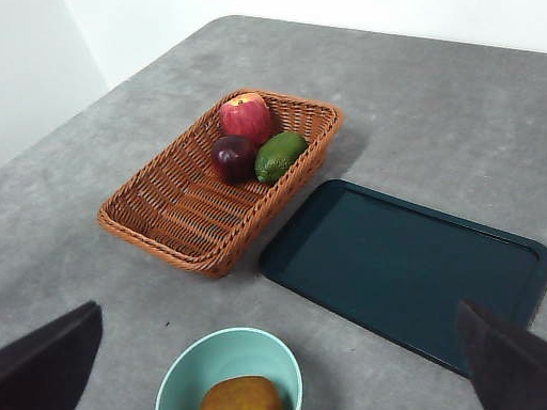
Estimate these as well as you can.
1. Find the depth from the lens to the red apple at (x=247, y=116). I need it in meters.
0.623
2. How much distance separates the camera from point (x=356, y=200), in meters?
0.575
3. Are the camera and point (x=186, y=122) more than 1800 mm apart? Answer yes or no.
no
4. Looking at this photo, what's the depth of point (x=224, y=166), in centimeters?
59.7
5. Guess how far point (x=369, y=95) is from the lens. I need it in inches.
28.6
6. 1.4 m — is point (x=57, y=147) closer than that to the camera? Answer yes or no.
yes
